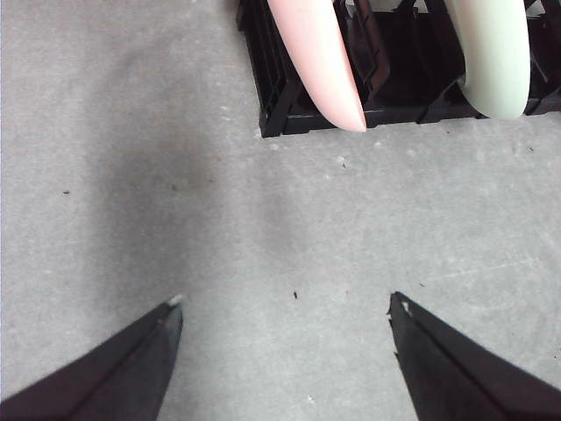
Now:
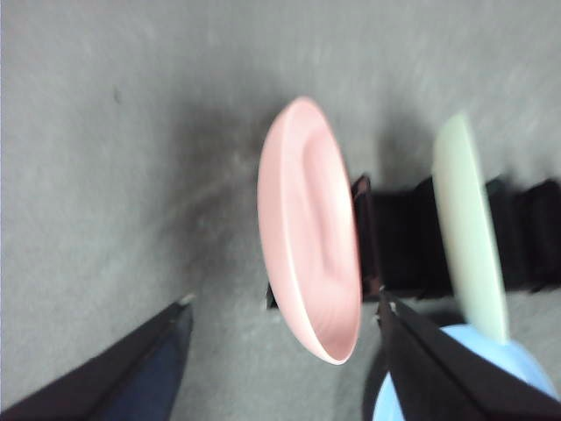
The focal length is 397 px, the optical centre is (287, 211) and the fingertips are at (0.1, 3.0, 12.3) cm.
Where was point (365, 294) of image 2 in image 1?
[366, 102]
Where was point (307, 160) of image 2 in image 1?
out of view
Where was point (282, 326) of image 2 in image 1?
[281, 154]
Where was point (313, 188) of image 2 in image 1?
out of view
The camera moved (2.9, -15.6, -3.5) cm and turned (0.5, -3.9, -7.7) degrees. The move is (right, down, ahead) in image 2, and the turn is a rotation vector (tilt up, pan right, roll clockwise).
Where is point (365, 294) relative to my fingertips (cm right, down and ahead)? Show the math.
Same point in image 1: (366, 102)
Lens distortion: small
With the camera's turn undone = (366, 102) rotated by (-0.5, 3.9, 7.7) degrees = (408, 117)
Parallax in y = 117 − 294 = -177 px
Pixels from centre = 117 − 211 = -94 px
Depth = (focal length × move down − pixels from centre × move ahead) / parallax = (397 × (-15.6) − (-94) × (-3.5)) / (-177) = (-6193.2 − 329) / (-177) = -6522.2 / (-177) = 36.8 cm
Right of the camera = (x − centre x) × depth / focal length = (365 − 287) × 36.8 / 397 = 7.2 cm
Down from the camera = (y − centre y) × depth / focal length = (294 − 211) × 36.8 / 397 = 7.7 cm
Offset = (right, down, depth) − fingertips = (7.2, 7.7, 36.8) − (0.1, 3.0, 12.3) = (7.1, 4.7, 24.5) cm
Between the fingers? no
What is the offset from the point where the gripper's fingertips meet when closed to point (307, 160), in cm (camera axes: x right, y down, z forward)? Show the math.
Same point in image 1: out of view, so can't triangulate
Depth by eye ≈ 37.2 cm
Right of the camera = (x − centre x) × depth / focal length = (307 − 287) × 37.2 / 397 = 1.9 cm
Down from the camera = (y − centre y) × depth / focal length = (160 − 211) × 37.2 / 397 = -4.8 cm
Offset = (right, down, depth) − fingertips = (1.9, -4.8, 37.2) − (0.1, 3.0, 12.3) = (1.8, -7.8, 24.9) cm
Between the fingers? no
